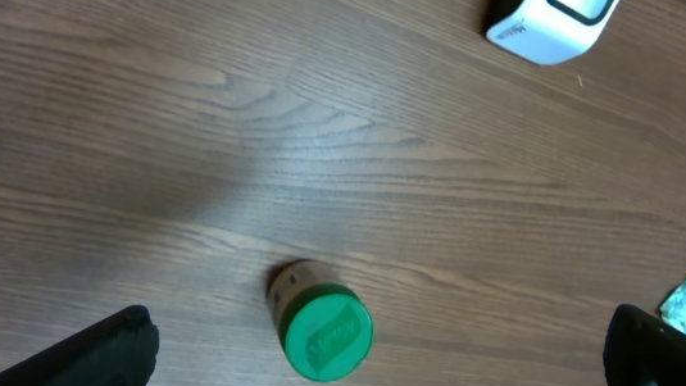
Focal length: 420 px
Question: Calculate the distance from pixel x=301, y=41 to pixel x=286, y=369. (Unit: centimeters) Tell me briefly.
Answer: Around 28.9 cm, point to point.

Question: Checking: how far is pixel x=286, y=369 from my camera right now? (Unit: centimeters) Tell me briefly.
Answer: 38.2 cm, roughly.

Question: What is the Euclidean distance between pixel x=299, y=26 and pixel x=568, y=45? (Unit: centimeters) Tell me briefly.
Answer: About 24.2 cm apart.

Question: How far away from the viewer does pixel x=345, y=182 sit? (Unit: centimeters) Tell me briefly.
Answer: Somewhere near 37.5 cm.

Question: Pixel x=82, y=254 — depth? (Unit: centimeters) Tell me briefly.
Answer: 31.9 cm.

Question: distance from camera to pixel x=301, y=41? (Unit: centimeters) Tell me briefly.
Answer: 34.6 cm, roughly.

